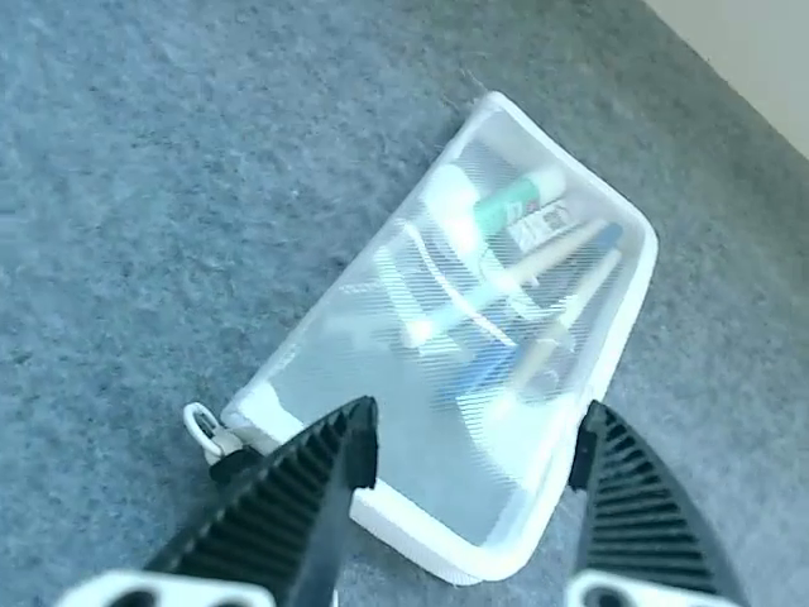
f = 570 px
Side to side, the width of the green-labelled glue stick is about 2 centimetres.
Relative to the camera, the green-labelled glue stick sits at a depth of 30 centimetres.
